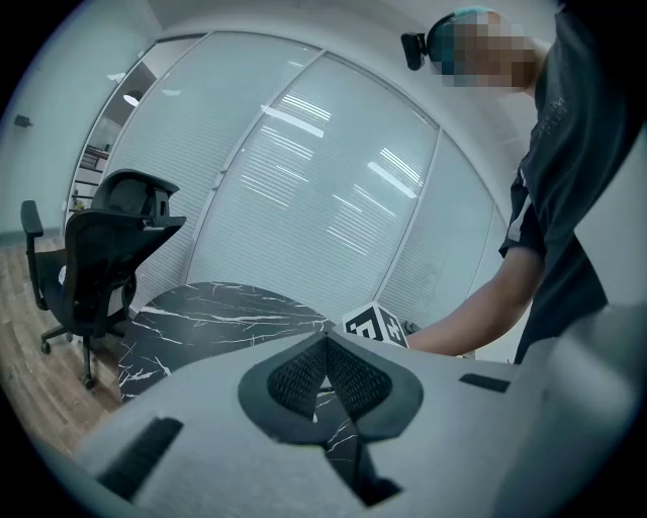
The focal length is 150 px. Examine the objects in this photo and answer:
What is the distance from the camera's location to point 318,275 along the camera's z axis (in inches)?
33.34

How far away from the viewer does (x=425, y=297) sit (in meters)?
1.054

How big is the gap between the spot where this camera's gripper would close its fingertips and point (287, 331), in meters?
0.483

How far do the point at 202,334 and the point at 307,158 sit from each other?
880mm

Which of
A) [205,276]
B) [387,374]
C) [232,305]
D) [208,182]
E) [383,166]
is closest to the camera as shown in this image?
[387,374]

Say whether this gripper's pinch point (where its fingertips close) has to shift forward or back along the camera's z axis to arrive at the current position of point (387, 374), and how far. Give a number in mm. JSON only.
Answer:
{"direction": "back", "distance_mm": 59}

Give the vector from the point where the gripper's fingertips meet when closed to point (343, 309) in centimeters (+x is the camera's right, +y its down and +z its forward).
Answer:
(10.8, 26.4, 80.2)

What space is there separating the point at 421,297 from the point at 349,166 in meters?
1.059

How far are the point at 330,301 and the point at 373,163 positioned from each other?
0.878 metres

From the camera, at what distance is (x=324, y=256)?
83.6cm

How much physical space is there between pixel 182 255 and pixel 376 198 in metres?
1.166

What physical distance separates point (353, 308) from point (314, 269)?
357 millimetres

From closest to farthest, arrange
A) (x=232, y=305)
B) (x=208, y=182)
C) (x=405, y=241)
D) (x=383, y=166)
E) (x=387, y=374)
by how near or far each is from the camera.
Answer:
(x=387, y=374)
(x=232, y=305)
(x=208, y=182)
(x=383, y=166)
(x=405, y=241)

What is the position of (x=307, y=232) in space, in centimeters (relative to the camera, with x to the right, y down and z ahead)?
(-8.9, -13.7, 79.8)

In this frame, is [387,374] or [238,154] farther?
[238,154]

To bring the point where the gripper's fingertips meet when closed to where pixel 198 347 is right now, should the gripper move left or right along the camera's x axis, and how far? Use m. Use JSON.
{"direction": "left", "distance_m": 0.301}

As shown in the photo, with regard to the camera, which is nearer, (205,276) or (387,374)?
(387,374)

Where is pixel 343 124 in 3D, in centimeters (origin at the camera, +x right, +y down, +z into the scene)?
(11.2, -79.6, 73.7)

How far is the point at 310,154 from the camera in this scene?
2.411 ft

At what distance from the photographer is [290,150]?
71.0 cm

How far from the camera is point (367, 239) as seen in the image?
87.4 cm

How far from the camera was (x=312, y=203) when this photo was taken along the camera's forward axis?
78.0cm

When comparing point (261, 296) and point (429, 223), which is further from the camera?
point (429, 223)

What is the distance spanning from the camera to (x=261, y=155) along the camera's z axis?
68.4cm

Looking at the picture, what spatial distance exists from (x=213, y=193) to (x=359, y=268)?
2.986 feet

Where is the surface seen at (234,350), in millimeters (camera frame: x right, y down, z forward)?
(-230, 236, 319)

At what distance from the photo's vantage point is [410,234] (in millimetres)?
935
